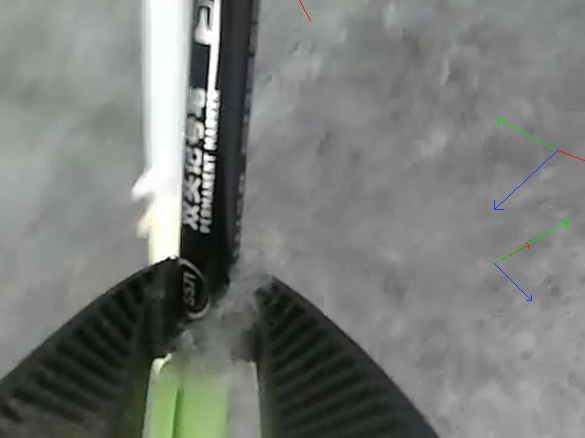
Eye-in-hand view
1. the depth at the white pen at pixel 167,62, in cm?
That's 17.0 centimeters.
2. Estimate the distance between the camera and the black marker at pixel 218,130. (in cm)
11.2 centimeters, roughly.
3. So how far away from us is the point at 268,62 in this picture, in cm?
17.3 centimeters or so.
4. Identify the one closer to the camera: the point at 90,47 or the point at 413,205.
Pretty sure it's the point at 90,47.
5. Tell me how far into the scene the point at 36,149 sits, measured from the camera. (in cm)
17.6 centimeters, roughly.
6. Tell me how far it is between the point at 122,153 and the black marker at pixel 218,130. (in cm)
roughly 7.7 centimeters
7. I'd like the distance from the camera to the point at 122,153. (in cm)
Somewhere near 17.9 centimeters.
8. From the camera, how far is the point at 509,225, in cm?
20.5 centimeters or so.
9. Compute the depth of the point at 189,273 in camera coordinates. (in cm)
It's roughly 12.4 centimeters from the lens.
